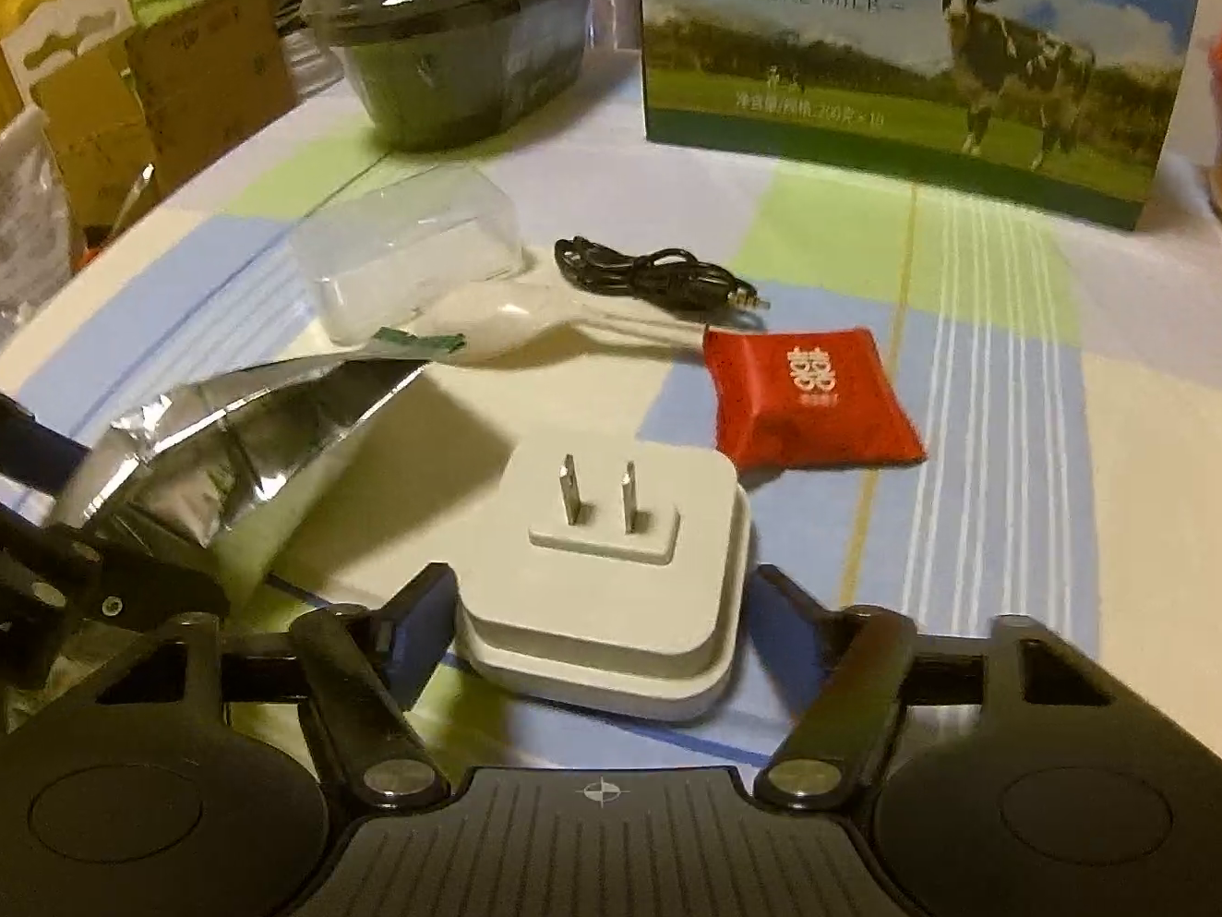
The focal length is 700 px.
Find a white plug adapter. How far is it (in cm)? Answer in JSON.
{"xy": [613, 569], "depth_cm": 14.4}
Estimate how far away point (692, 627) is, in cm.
13.4
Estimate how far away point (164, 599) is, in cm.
13.2
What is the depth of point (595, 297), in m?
0.258
